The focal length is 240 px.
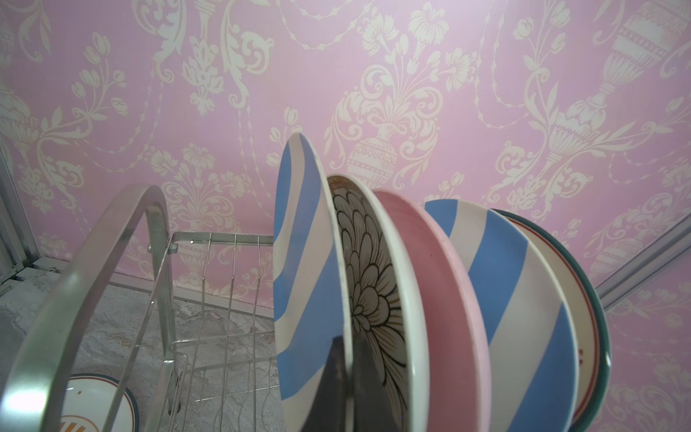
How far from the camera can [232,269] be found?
514mm

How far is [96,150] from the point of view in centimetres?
40.0

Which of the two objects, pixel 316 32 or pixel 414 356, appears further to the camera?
pixel 316 32

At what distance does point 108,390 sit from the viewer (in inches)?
14.22

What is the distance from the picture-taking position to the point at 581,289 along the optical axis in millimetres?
178

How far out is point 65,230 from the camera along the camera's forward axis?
483 millimetres

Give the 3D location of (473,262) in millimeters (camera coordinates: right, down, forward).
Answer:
(105, 39, 199)

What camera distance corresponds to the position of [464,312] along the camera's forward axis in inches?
4.45

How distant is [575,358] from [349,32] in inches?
14.56

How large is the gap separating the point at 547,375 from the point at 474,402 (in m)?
0.079

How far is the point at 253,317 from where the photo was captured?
0.539 meters

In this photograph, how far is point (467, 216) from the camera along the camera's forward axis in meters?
0.210

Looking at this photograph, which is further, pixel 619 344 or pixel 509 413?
pixel 619 344

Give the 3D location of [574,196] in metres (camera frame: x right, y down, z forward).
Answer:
(0.416, -0.026, 0.439)

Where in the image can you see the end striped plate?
(307, 262)

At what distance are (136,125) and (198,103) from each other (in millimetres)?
110

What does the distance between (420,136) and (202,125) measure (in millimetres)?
345

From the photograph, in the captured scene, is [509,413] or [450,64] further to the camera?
[450,64]
